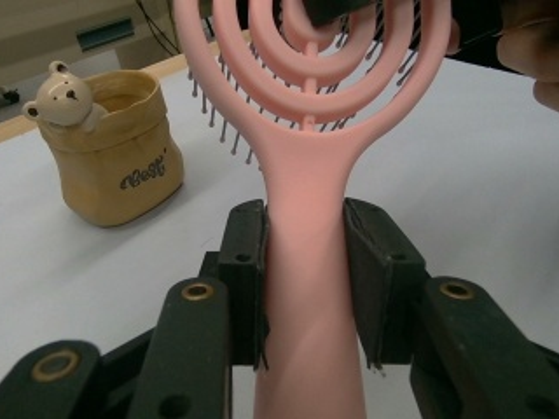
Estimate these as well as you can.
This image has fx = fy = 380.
The range from the camera to point <282, 280> is 83 mm.
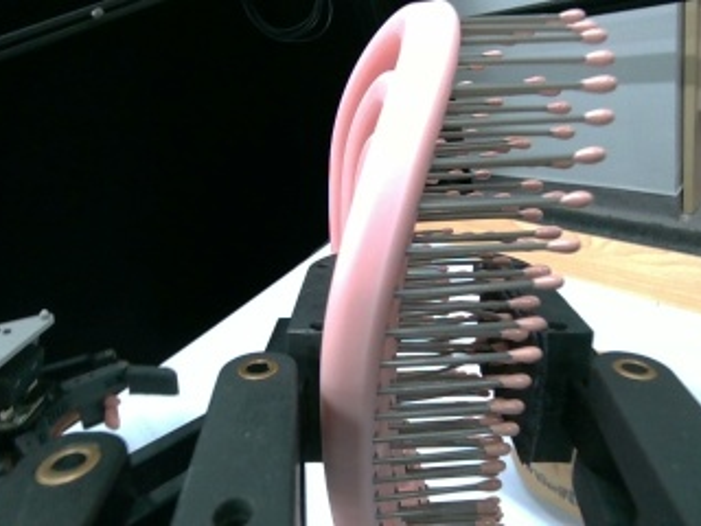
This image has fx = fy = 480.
The range from the camera to point <88, 213> is 1147 mm.
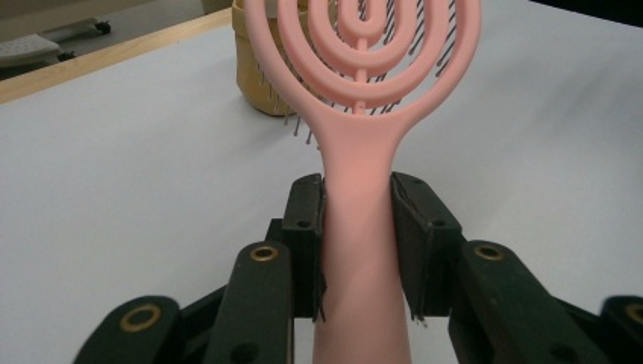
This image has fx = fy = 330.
The range from the camera to point <184, 260> is 185 mm.
